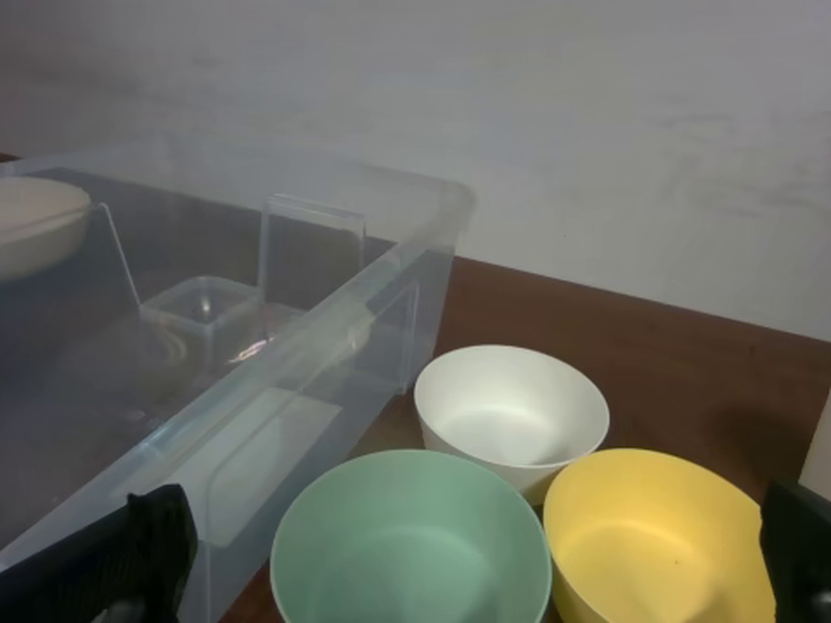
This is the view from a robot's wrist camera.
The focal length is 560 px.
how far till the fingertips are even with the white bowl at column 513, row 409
26.6 cm
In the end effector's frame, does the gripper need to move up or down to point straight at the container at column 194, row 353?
down
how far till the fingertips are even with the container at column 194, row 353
29.6 cm
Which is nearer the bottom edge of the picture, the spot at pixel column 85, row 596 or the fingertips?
the spot at pixel column 85, row 596
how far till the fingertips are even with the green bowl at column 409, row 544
14.4 cm
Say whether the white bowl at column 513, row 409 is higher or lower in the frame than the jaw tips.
higher
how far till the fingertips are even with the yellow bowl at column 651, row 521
17.0 cm
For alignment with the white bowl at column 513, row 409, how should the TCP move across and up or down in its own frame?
3.3 cm right, 16.2 cm down
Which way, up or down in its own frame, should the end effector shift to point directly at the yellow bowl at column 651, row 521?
down
